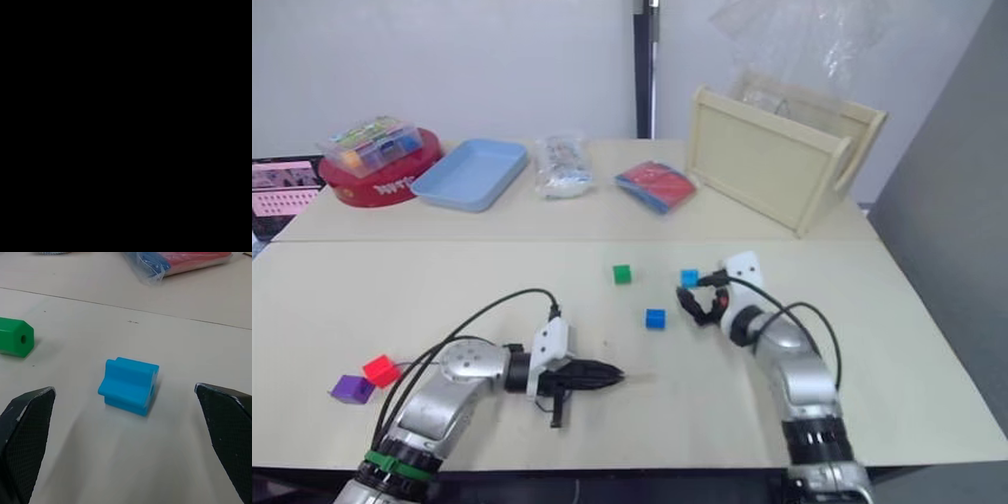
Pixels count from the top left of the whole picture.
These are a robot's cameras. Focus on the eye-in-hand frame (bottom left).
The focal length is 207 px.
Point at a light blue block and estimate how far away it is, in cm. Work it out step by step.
Position in the image: (128, 385)
Edge pixels: (121, 408), (135, 360)
Apparent size = √((135 − 121)² + (408 − 360)²) = 50 px
Physical size ≈ 3.2 cm
Depth = focal length × physical size ÷ apparent size = 207 × 3.2 ÷ 50 = 13.2 cm
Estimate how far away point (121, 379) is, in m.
0.126
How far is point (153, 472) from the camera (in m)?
0.105
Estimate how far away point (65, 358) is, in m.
0.176
